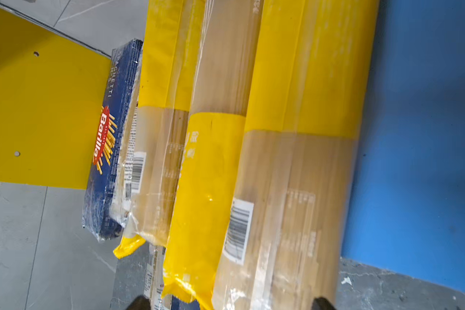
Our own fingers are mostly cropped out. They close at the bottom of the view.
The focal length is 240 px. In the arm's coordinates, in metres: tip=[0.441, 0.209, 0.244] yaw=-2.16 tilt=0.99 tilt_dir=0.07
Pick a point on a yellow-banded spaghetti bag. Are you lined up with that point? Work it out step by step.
Yellow-banded spaghetti bag: at (279, 261)
Where the gripper would land, going straight down: (229, 307)
Gap right in the image ≈ -0.014 m, ignoring height (the point only appears right of the landing spot because of the viewpoint)
Gap up in the image ≈ 0.011 m
Image right, in the arm's axes = (cos(yaw), sin(yaw)) = (cos(-2.16), sin(-2.16)) = (-0.556, -0.831)
Image up, in the arm's axes = (-sin(yaw), cos(yaw)) = (0.831, -0.556)
Move = gap right × image right + gap up × image up = -0.014 × (-0.556, -0.831) + 0.011 × (0.831, -0.556) = (0.017, 0.006) m
Target = tip + move = (0.441, 0.209) + (0.017, 0.006) = (0.458, 0.215) m
Length of the move = √(0.017² + 0.006²) = 0.018 m
Lined up (within 0.02 m)? 0.018 < 0.02, so yes
